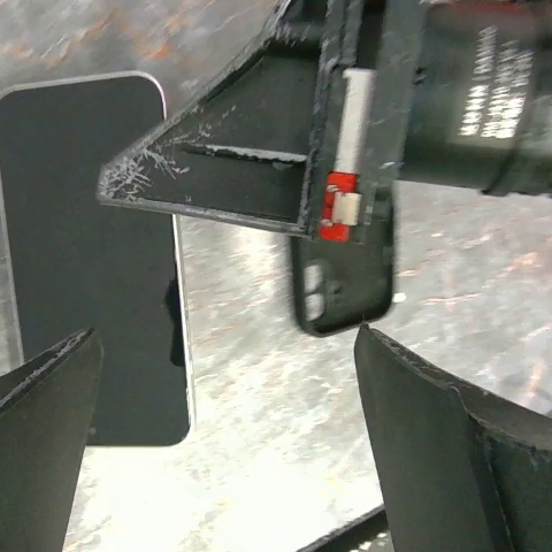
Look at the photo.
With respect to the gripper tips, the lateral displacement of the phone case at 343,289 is 6.9cm to the right.
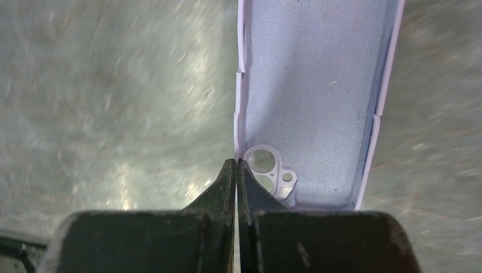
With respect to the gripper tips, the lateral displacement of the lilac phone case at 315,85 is 4.8cm to the right.
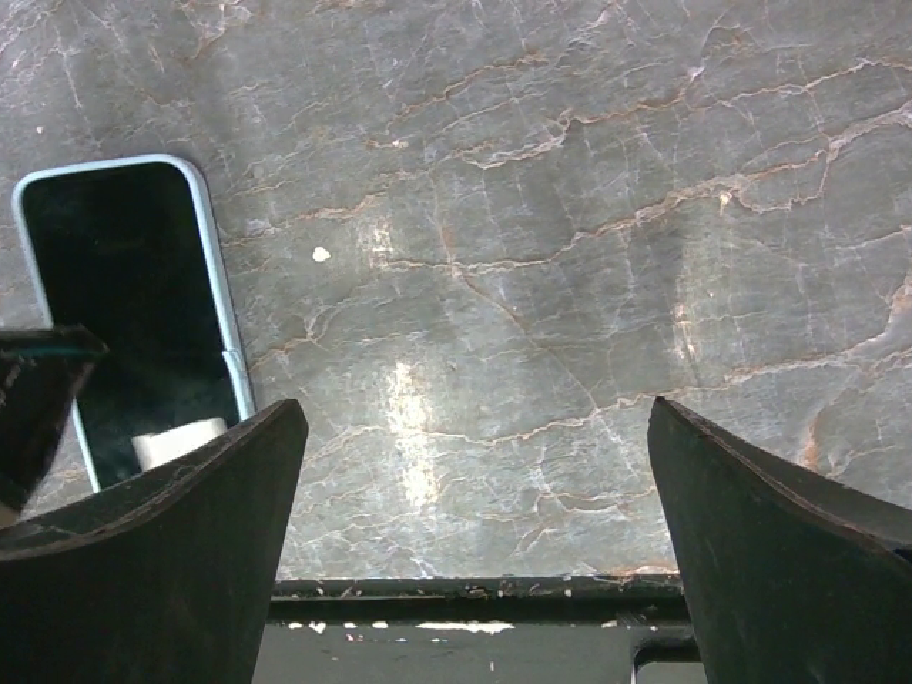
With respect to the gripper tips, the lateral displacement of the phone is 14.8cm to the left.
